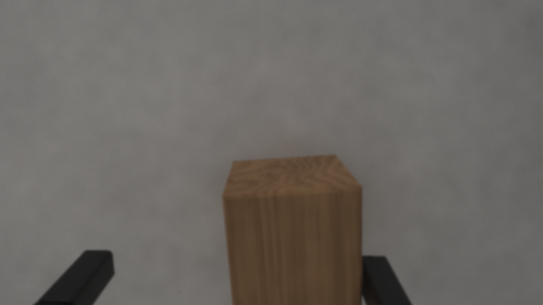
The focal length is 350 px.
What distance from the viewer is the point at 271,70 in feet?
0.394

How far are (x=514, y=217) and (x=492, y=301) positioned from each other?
37 mm

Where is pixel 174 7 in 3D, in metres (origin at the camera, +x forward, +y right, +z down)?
(0.115, -0.032, -0.047)

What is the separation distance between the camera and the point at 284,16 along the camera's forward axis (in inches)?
4.57

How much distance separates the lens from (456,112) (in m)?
0.125

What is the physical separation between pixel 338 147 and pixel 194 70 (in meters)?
0.057

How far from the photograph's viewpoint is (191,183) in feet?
0.423

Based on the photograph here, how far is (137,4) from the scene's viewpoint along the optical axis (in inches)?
4.50

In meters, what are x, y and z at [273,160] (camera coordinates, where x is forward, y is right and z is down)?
(0.124, 0.001, 0.003)

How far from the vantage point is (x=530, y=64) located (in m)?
0.122

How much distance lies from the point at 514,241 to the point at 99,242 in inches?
6.25

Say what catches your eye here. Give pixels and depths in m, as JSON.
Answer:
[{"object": "block", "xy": [294, 235], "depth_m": 0.095}]

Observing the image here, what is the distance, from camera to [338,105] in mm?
123

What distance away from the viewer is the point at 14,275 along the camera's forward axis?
0.136m

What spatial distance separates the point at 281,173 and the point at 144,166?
5.2 cm
